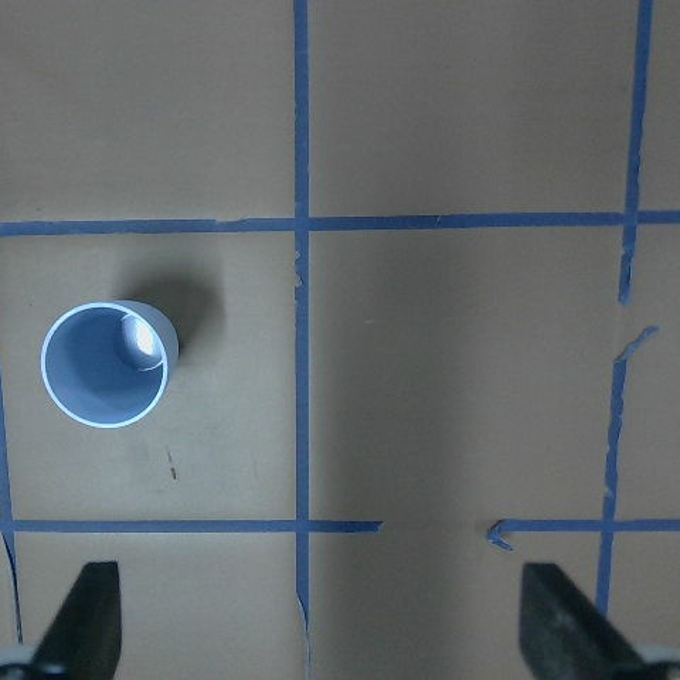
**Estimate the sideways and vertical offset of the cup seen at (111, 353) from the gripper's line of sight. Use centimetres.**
13.2 centimetres to the left; 1.1 centimetres up.

